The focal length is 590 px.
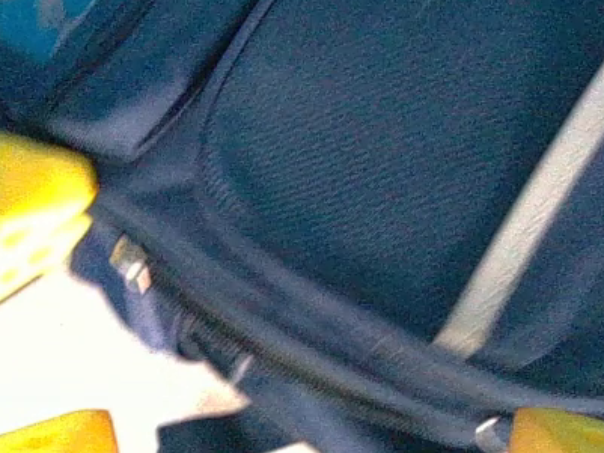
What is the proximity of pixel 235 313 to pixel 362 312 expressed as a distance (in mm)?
46

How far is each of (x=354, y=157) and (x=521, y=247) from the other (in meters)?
0.053

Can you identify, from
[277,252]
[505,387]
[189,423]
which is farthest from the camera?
[189,423]

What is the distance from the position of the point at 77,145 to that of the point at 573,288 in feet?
0.545

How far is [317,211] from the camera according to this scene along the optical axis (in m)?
0.171

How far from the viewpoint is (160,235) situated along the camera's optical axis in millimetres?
192

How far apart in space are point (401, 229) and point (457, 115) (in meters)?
0.036

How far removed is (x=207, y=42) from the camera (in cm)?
20.3

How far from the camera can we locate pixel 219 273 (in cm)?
18.4

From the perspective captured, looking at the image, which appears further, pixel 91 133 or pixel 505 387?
pixel 91 133

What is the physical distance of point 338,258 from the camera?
16.7 centimetres

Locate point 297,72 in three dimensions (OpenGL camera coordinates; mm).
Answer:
(-1, 48, -184)

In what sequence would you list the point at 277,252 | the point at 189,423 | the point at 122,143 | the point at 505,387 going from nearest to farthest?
the point at 505,387, the point at 277,252, the point at 122,143, the point at 189,423

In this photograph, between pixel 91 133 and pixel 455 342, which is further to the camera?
pixel 91 133

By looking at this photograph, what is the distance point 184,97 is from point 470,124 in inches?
3.76

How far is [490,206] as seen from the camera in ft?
0.518

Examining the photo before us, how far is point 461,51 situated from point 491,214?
0.162 feet

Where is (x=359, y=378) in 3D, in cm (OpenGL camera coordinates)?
(1.7, -4.5, -17.3)

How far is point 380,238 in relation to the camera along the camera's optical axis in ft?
0.540

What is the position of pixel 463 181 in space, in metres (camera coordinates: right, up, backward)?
(0.044, 0.012, -0.161)

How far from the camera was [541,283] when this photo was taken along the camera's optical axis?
0.150 metres

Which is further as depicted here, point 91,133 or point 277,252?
point 91,133

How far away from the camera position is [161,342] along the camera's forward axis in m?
0.229
